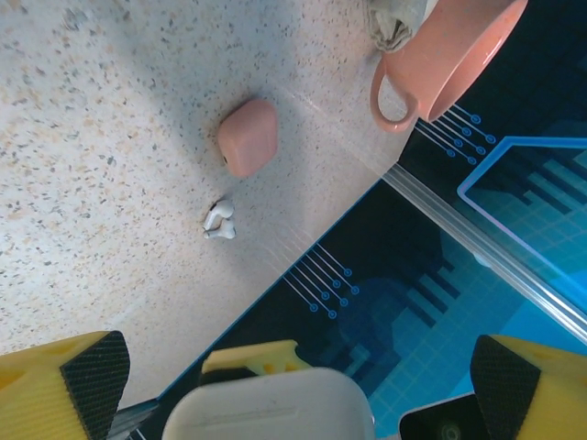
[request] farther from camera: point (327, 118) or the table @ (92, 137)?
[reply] point (327, 118)
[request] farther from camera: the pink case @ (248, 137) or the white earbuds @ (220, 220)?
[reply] white earbuds
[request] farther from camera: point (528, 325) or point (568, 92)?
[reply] point (528, 325)
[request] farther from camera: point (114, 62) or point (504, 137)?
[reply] point (504, 137)
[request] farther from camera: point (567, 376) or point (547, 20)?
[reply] point (547, 20)
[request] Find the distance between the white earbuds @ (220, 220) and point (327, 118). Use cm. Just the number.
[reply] 14.6
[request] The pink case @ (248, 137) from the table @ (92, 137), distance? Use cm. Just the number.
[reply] 9.3
